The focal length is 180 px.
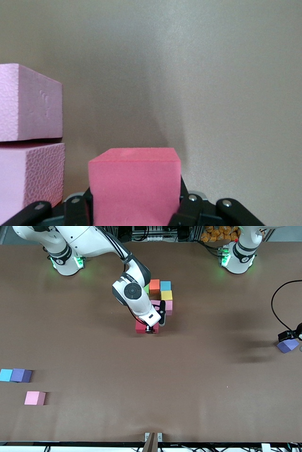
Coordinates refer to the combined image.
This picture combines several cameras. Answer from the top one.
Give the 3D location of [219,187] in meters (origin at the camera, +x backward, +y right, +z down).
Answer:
(-0.186, 0.069, 0.076)

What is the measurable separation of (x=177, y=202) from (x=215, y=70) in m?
0.142

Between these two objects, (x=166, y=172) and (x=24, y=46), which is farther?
(x=24, y=46)

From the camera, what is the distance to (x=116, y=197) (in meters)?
0.116

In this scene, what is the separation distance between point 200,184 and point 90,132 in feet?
0.420

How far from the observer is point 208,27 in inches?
7.97

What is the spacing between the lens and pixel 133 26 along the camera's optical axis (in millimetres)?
205

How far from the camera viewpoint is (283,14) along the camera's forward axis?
202 millimetres

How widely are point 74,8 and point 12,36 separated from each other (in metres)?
0.078

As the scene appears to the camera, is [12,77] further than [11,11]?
No

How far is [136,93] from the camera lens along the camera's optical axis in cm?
19.8

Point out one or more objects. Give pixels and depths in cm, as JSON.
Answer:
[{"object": "red block", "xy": [134, 181], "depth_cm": 11.5}]

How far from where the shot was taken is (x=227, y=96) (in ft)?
0.640

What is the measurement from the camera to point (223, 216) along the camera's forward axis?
0.098m

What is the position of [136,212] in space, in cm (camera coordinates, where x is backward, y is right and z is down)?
(-11.6, -1.0, 6.3)

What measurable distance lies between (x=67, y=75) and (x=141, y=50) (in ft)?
0.287

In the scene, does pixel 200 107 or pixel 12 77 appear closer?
pixel 12 77

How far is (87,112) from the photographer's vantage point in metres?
0.198
